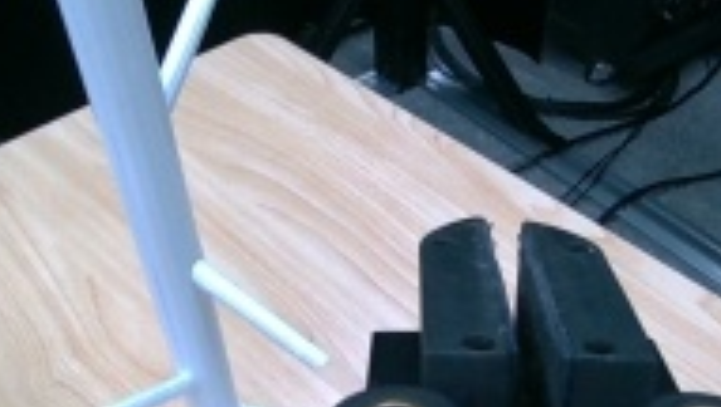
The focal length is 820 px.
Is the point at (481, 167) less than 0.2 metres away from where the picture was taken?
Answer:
no
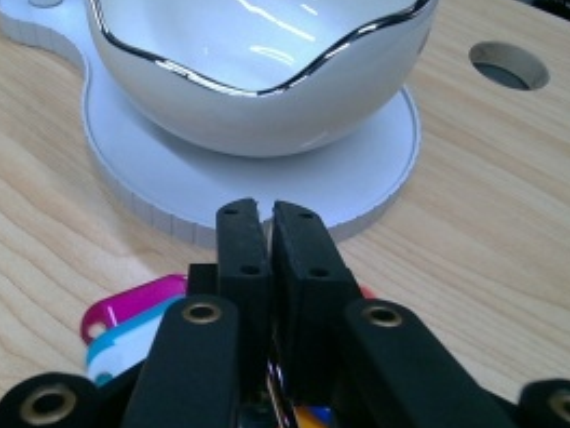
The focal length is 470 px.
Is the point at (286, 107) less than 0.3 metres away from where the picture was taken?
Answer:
yes
